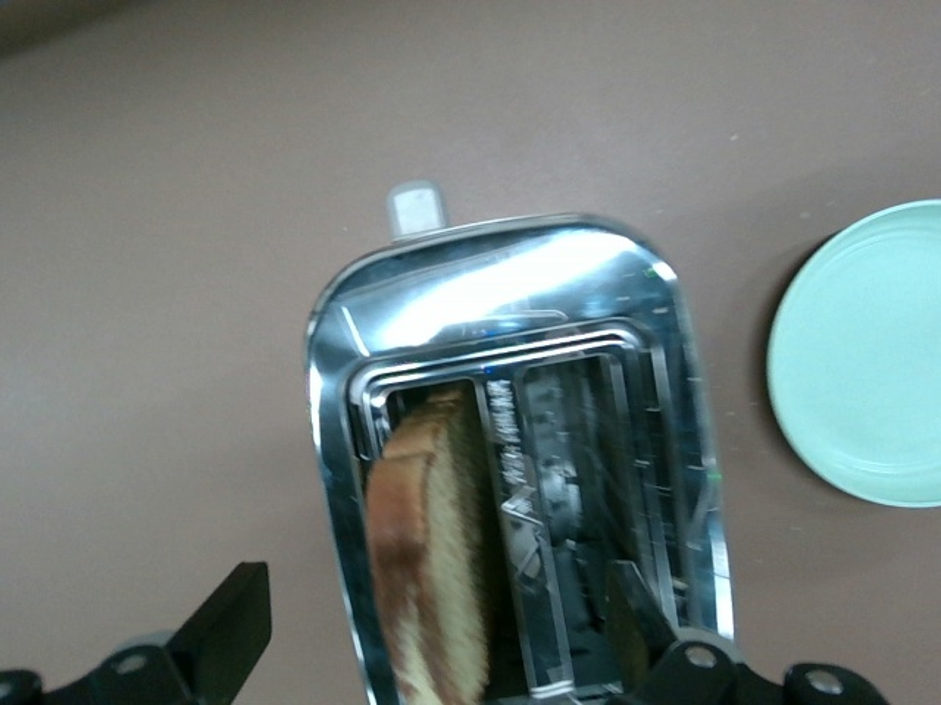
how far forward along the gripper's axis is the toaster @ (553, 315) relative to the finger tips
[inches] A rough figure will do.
2 inches
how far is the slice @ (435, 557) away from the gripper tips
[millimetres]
18 millimetres
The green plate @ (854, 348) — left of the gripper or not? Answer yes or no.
no
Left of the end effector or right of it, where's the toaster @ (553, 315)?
right
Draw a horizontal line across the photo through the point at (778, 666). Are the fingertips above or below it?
above
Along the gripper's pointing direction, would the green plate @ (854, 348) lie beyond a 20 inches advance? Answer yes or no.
no
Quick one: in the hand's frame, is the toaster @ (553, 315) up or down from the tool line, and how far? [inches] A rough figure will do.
up: 3 inches
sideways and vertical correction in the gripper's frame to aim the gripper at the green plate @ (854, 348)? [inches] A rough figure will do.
right: 11 inches, up: 2 inches
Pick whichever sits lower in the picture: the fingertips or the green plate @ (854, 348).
the fingertips
